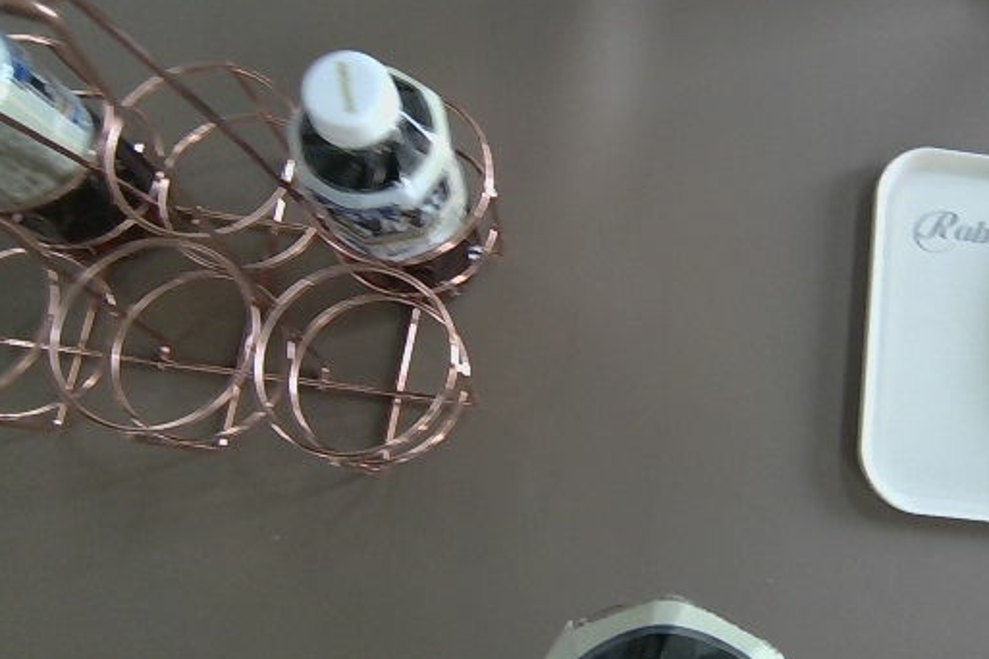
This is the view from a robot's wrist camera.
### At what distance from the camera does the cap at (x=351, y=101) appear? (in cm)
30.8 cm.

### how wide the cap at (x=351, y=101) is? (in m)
0.031 m.

